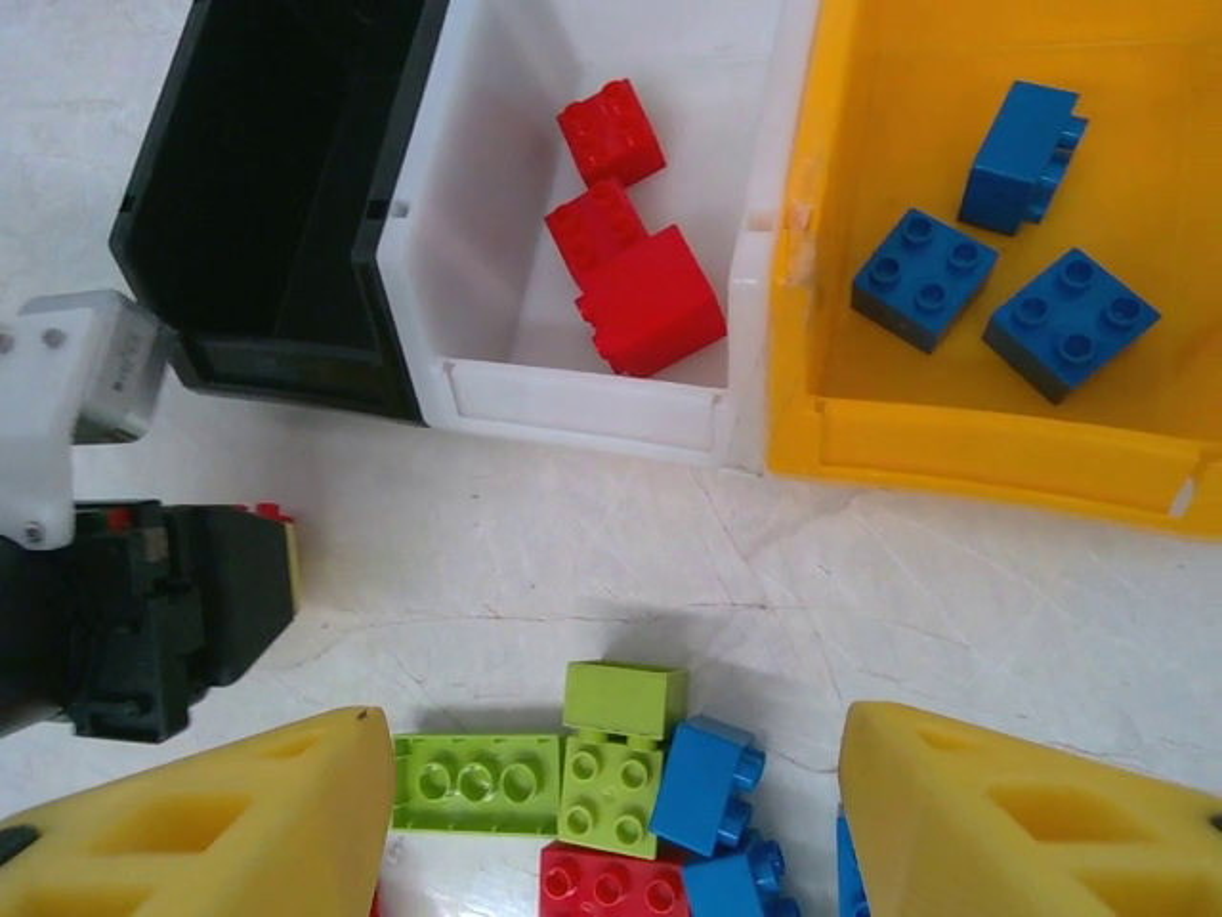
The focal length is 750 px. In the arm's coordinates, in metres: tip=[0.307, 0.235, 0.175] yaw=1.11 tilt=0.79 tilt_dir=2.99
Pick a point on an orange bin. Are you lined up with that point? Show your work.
Orange bin: at (955, 449)
Going straight down, the gripper lands at: (761, 704)
Gap right in the picture ≈ 0.061 m
Gap up in the picture ≈ 0.066 m
Picture right, in the arm's axes = (cos(yaw), sin(yaw)) = (cos(1.11), sin(1.11)) = (0.445, 0.896)
Picture up, in the arm's axes = (-sin(yaw), cos(yaw)) = (-0.896, 0.445)
Move = gap right × picture right + gap up × picture up = 0.061 × (0.445, 0.896) + 0.066 × (-0.896, 0.445) = (-0.032, 0.084) m
Goal = tip + move = (0.307, 0.235) + (-0.032, 0.084) = (0.275, 0.319) m
Distance to move = √((-0.032)² + 0.084²) = 0.090 m
Lined up (within 0.02 m)? 0.090 ≥ 0.02, so no
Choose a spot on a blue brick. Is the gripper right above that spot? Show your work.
Blue brick: at (703, 784)
Going straight down, the gripper lands at: (761, 704)
Gap right in the picture ≈ -0.014 m
Gap up in the picture ≈ -0.021 m
Picture right, in the arm's axes = (cos(yaw), sin(yaw)) = (cos(1.11), sin(1.11)) = (0.445, 0.896)
Picture up, in the arm's axes = (-sin(yaw), cos(yaw)) = (-0.896, 0.445)
Move = gap right × picture right + gap up × picture up = -0.014 × (0.445, 0.896) + (-0.021) × (-0.896, 0.445) = (0.013, -0.022) m
Goal = tip + move = (0.307, 0.235) + (0.013, -0.022) = (0.320, 0.213) m
Distance to move = √(0.013² + (-0.022)²) = 0.026 m
Lined up (within 0.02 m)? 0.026 ≥ 0.02, so no
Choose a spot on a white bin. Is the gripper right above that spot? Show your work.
White bin: at (573, 392)
Going straight down, the gripper lands at: (761, 704)
Gap right in the picture ≈ -0.047 m
Gap up in the picture ≈ 0.096 m
Picture right, in the arm's axes = (cos(yaw), sin(yaw)) = (cos(1.11), sin(1.11)) = (0.445, 0.896)
Picture up, in the arm's axes = (-sin(yaw), cos(yaw)) = (-0.896, 0.445)
Move = gap right × picture right + gap up × picture up = -0.047 × (0.445, 0.896) + 0.096 × (-0.896, 0.445) = (-0.107, 0.001) m
Goal = tip + move = (0.307, 0.235) + (-0.107, 0.001) = (0.200, 0.236) m
Distance to move = √((-0.107)² + 0.001²) = 0.107 m
Lined up (within 0.02 m)? 0.107 ≥ 0.02, so no
